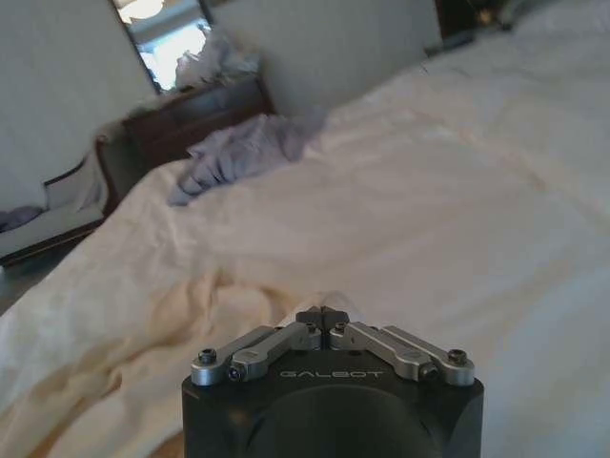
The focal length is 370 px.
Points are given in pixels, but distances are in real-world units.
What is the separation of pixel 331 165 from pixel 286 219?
264 mm

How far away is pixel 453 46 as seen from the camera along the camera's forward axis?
193.0 cm

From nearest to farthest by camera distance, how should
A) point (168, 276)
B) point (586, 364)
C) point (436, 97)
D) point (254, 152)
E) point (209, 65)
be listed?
point (586, 364) < point (168, 276) < point (436, 97) < point (254, 152) < point (209, 65)

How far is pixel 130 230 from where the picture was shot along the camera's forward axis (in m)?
1.024

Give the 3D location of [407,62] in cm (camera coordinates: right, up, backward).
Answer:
(94.9, 149.5, -329.3)

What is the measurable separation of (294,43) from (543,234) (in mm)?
3257

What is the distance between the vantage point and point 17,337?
67.3cm

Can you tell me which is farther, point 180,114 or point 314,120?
point 180,114

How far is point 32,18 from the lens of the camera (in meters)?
3.032

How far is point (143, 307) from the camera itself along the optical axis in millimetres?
605

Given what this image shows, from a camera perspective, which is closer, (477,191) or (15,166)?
(477,191)

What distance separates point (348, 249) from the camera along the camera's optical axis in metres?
0.534

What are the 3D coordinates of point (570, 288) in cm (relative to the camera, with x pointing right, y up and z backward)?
(24.4, -5.2, -33.4)

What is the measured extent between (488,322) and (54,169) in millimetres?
4155

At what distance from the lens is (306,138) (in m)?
1.196

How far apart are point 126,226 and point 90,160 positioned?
87.45 inches

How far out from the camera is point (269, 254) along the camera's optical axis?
0.619 meters

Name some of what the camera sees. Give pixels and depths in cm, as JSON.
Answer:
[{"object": "crumpled cream fabric", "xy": [161, 335], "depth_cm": 48.5}]
